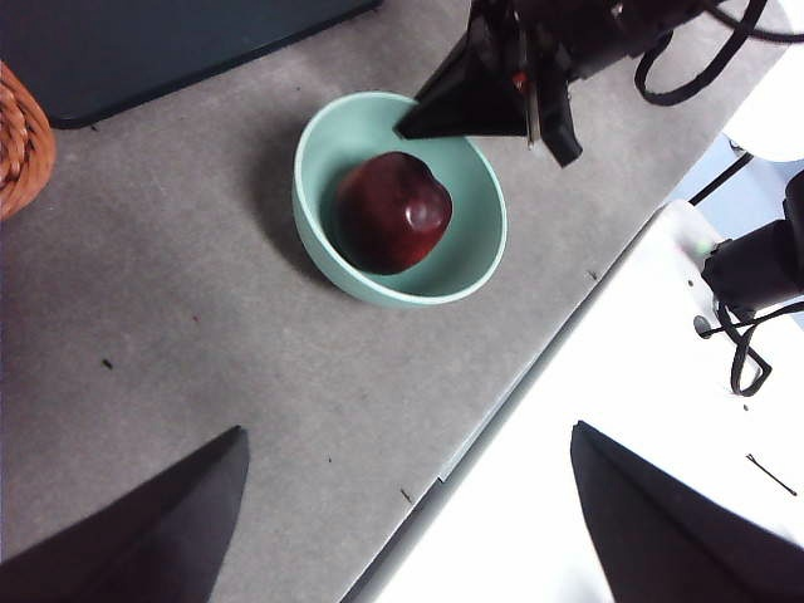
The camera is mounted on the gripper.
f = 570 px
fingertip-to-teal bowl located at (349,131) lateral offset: 3.5 cm left
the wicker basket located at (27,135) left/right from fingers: 14.5 cm left
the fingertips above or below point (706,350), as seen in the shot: below
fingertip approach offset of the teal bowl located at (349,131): 22.6 cm
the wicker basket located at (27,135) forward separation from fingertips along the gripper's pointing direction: 11.7 cm
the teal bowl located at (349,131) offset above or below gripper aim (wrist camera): 4.9 cm up
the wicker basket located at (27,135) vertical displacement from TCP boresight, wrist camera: 5.5 cm up
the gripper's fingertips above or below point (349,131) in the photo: below
